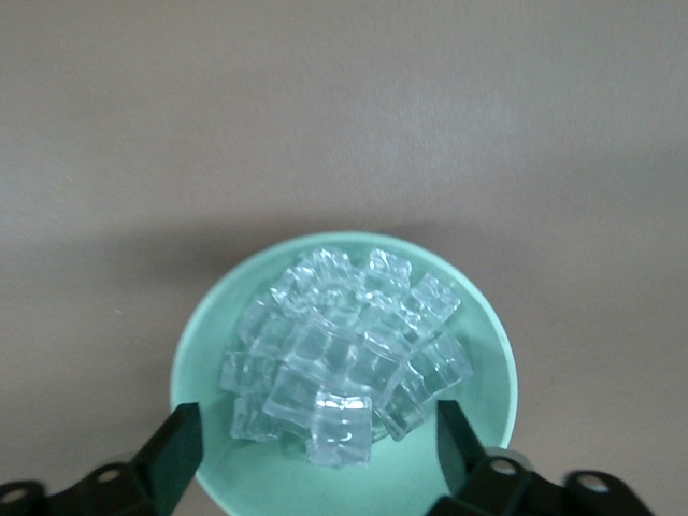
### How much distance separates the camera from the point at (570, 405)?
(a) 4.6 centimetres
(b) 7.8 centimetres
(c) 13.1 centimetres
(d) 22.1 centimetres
d

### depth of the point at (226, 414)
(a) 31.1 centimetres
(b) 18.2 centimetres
b

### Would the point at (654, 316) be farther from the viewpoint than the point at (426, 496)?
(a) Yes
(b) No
a

